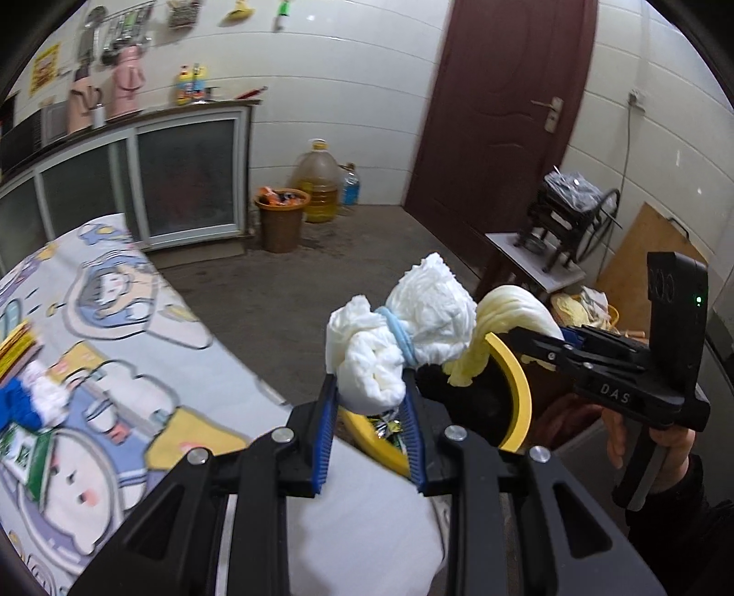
Could you estimate how far the spot at (317, 150) is from the camera (centimetres)?
Answer: About 142.5cm.
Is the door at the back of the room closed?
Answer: Yes, it is closed
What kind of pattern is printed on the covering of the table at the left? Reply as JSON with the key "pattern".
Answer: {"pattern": "cartoon characters"}
depth of the tied white wad near (394, 339)
Use centimetres.
Answer: It's roughly 10.9cm from the lens.
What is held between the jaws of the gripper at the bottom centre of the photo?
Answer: A bunched white cloth-like bundle
Camera distance of the spot at (166, 445) (centimetres)?
Answer: It's 16.7cm away.
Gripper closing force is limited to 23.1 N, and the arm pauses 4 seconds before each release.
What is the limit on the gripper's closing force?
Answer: The gripper's closing force is limited to 23.1 N.
Estimate the camera's range to the spot at (419, 512). Use centimetres.
Answer: The spot at (419, 512) sits about 17.8cm away.
